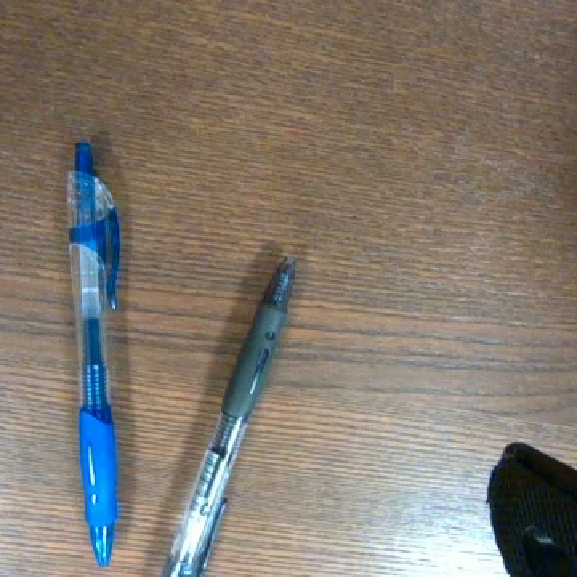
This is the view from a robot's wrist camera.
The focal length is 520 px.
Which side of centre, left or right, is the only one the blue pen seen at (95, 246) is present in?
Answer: left
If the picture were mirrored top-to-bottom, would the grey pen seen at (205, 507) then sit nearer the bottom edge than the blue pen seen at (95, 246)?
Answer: no
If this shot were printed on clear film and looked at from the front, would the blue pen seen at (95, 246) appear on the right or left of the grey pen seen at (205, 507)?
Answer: left
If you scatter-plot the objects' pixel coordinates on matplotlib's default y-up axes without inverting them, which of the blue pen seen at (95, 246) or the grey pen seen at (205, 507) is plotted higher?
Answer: the grey pen
